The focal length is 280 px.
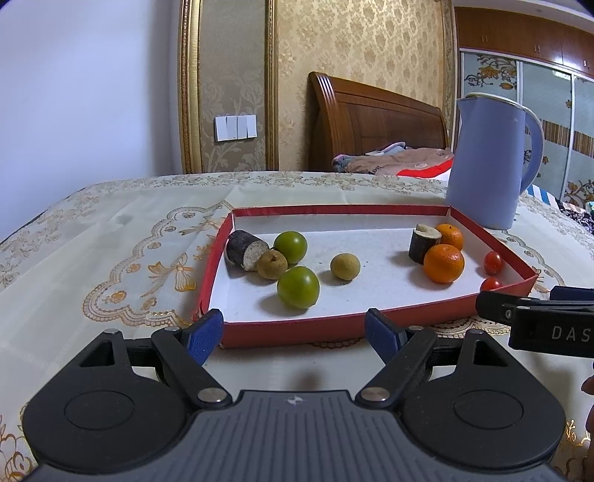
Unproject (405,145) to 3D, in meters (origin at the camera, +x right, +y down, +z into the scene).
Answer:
(0.759, -0.685, 1.693)

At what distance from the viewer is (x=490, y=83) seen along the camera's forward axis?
2.381 m

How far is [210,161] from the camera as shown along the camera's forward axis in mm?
926

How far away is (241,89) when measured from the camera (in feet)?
2.938

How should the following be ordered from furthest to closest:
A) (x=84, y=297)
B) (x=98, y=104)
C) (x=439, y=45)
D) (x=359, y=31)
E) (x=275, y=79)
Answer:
(x=439, y=45), (x=359, y=31), (x=275, y=79), (x=98, y=104), (x=84, y=297)

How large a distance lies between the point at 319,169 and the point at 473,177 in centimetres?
92.6

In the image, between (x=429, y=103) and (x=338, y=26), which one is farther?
(x=429, y=103)

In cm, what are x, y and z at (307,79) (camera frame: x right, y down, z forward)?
(6.4, -78.3, 113.1)

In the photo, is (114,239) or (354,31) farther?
(354,31)

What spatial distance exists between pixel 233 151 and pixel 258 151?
0.115 m

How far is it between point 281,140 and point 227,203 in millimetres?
825

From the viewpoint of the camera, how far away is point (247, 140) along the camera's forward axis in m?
0.996

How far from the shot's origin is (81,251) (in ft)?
0.991

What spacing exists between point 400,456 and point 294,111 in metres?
1.284

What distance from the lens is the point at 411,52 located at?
1.650 meters

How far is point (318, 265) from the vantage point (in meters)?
0.287

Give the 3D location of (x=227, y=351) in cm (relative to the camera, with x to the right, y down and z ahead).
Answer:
(-4.7, 7.5, 18.4)

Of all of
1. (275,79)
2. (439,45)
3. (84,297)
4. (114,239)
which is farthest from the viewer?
(439,45)

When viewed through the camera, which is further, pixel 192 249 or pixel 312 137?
pixel 312 137

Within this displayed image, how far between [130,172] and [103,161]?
110 millimetres

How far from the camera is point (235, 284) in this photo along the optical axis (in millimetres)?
254

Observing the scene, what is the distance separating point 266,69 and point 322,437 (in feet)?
3.760

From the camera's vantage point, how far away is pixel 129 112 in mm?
728
